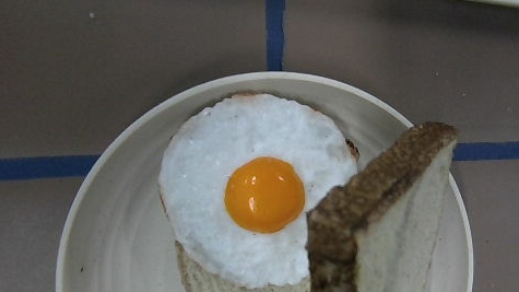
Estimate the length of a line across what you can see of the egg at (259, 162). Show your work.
True span ≈ 8.7 cm
Edges: (209, 271), (289, 100)
Span in pixels = √((289 − 209)² + (271 − 100)²) = 189 px
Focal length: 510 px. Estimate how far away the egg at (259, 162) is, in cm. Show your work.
Depth = focal length × true span / span in pixels = 510 × 8.7 / 189 = 23.5 cm
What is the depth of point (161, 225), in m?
0.242
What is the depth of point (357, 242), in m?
0.143
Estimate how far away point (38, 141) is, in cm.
23.8
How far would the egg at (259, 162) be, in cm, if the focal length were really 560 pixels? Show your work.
Depth = focal length × true span / span in pixels = 560 × 8.7 / 189 = 25.8 cm
